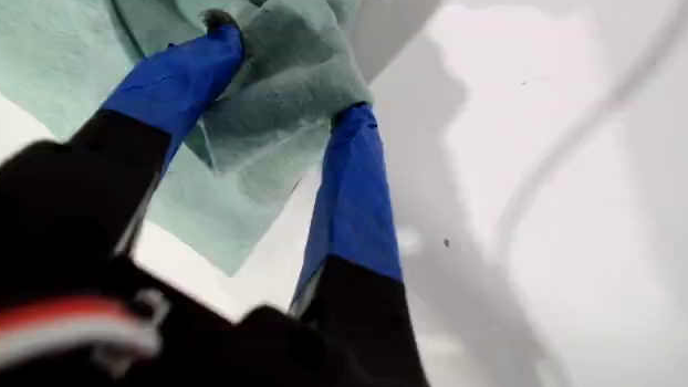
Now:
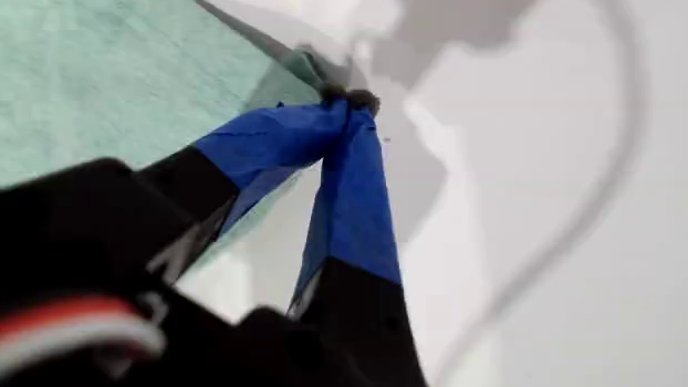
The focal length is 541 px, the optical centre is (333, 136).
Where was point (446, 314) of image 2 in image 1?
[664, 189]
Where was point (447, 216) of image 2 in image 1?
[673, 72]
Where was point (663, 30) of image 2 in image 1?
out of view
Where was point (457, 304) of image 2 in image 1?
[680, 177]
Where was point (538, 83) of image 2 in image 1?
out of view
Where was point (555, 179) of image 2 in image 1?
out of view
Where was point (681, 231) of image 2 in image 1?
out of view
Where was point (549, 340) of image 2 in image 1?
out of view
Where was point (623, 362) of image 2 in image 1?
out of view
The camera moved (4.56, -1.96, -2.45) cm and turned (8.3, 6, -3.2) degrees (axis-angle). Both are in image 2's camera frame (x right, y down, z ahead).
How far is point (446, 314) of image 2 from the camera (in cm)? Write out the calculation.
In image 1: (664, 189)
Lens distortion: small
With the camera's turn undone = (664, 189) rotated by (-8.3, -6, 3.2) degrees = (593, 281)
Parallax in x = 593 - 446 = 147 px
Pixels from centre = 593 - 333 = 260 px
Depth = (focal length * move right - pixels from centre * move ahead) / parallax = (541 * 4.56 - 260 * (-2.45)) / 147 = (2466.96 - (-637)) / 147 = 3103.96 / 147 = 21.1 cm
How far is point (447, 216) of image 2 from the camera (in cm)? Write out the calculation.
In image 1: (673, 72)
Lens distortion: small
With the camera's turn undone = (673, 72) rotated by (-8.3, -6, 3.2) degrees = (598, 168)
Parallax in x = 598 - 447 = 151 px
Pixels from centre = 598 - 333 = 265 px
Depth = (focal length * move right - pixels from centre * move ahead) / parallax = (541 * 4.56 - 265 * (-2.45)) / 151 = (2466.96 - (-649.25)) / 151 = 3116.21 / 151 = 20.6 cm
